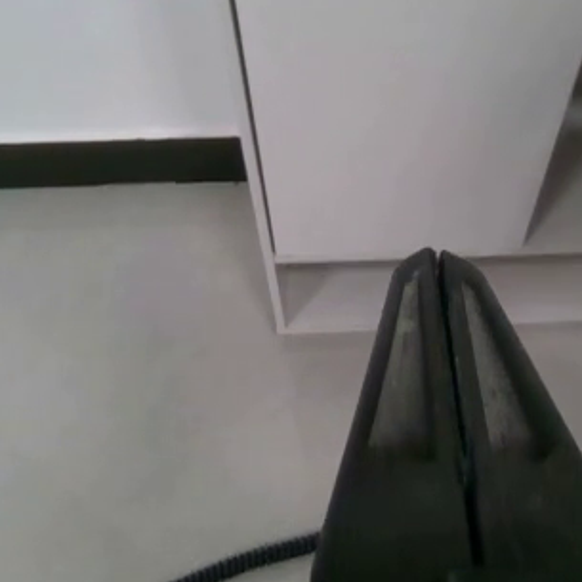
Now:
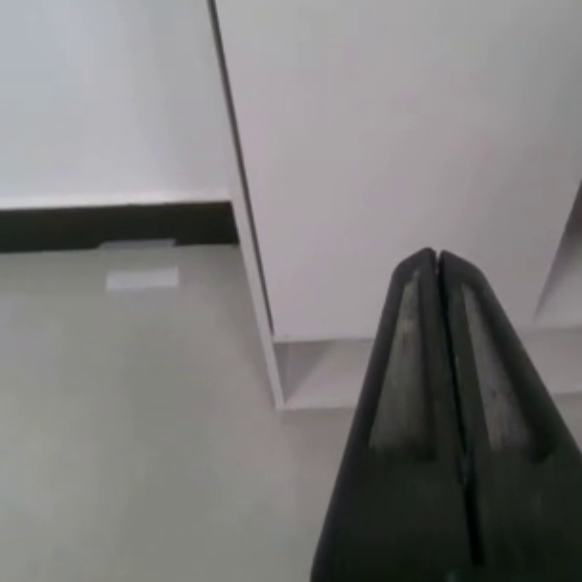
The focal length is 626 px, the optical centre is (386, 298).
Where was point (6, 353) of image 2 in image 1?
[20, 280]
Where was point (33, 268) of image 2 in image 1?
[44, 203]
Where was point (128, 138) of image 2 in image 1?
[137, 73]
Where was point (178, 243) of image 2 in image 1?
[186, 179]
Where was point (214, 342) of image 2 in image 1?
[219, 271]
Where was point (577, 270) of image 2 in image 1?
[565, 199]
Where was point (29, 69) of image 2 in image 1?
[43, 0]
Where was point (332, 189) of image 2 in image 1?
[335, 96]
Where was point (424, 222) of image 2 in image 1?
[420, 133]
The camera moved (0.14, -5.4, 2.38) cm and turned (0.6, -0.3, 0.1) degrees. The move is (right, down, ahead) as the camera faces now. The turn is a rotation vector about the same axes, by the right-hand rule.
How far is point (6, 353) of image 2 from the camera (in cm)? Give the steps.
Same point in image 1: (20, 280)
Lens distortion: small
Without the rotation = (20, 280) rotated by (-0.6, 0.3, -0.1) degrees = (24, 287)
Disparity in y = 287 − 353 = -66 px
Pixels from centre = 287 − 298 = -11 px
Depth = (focal length × move down − pixels from centre × move ahead) / disparity = (626 × (-5.4) − (-11) × 2.38) / (-66) = (-3380.4 − (-26.18)) / (-66) = -3354.22 / (-66) = 50.8 cm
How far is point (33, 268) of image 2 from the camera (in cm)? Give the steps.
Same point in image 1: (44, 203)
Lens distortion: small
Without the rotation = (44, 203) rotated by (-0.6, 0.3, -0.1) degrees = (49, 211)
Disparity in y = 211 − 268 = -57 px
Pixels from centre = 211 − 298 = -87 px
Depth = (focal length × move down − pixels from centre × move ahead) / disparity = (626 × (-5.4) − (-87) × 2.38) / (-57) = (-3380.4 − (-207.06)) / (-57) = -3173.34 / (-57) = 55.7 cm
